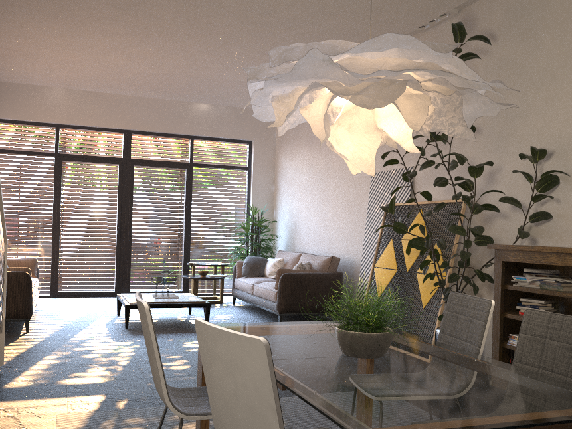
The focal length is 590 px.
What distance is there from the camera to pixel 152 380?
4626mm

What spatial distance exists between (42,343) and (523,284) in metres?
4.61

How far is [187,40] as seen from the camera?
272 inches

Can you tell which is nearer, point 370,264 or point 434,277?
point 434,277

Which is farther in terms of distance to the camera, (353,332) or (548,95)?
(548,95)

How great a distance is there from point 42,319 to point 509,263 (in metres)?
5.70

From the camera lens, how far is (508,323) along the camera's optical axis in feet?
15.9

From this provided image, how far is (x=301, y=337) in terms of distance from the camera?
278 cm

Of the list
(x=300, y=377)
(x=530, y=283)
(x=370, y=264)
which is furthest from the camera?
(x=370, y=264)

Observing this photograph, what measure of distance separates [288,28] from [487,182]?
2.68 m

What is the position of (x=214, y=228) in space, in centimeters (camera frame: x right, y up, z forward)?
(-132, -27, 1089)

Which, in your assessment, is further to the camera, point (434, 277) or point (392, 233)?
point (392, 233)

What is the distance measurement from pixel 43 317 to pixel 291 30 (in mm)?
4814

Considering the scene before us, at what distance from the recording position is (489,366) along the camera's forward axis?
7.46 feet

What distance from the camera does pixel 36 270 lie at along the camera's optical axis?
839 cm

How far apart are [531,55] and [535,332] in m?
3.46

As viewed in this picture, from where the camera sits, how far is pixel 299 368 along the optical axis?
214 cm

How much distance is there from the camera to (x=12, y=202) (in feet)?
31.7

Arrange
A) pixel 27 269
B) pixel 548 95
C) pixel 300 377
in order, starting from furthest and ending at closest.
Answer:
pixel 27 269 > pixel 548 95 > pixel 300 377

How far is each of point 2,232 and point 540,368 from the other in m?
3.87

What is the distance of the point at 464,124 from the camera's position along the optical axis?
2375mm

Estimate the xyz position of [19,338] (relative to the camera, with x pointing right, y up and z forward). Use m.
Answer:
(-2.82, -1.31, 6.17)

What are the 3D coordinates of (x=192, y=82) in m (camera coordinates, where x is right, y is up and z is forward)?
(-1.40, 1.98, 8.89)
